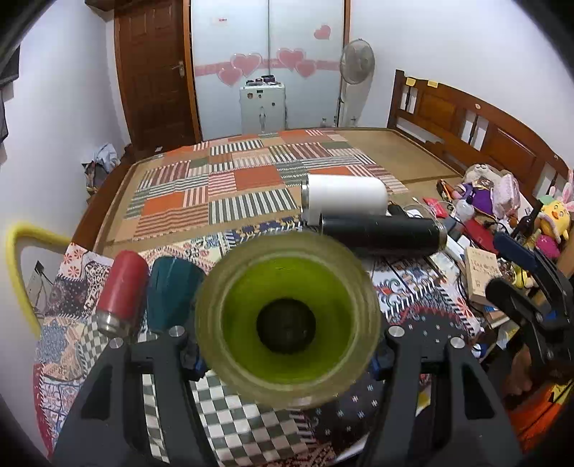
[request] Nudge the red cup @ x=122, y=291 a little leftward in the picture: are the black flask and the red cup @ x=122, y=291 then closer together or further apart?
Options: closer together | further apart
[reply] further apart
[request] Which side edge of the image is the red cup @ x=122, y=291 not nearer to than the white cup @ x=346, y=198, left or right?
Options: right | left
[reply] right
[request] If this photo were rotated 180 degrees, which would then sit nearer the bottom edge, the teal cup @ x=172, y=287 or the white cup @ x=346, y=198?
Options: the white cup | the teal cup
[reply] the white cup
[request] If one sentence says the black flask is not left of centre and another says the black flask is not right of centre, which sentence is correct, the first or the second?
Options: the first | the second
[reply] the first
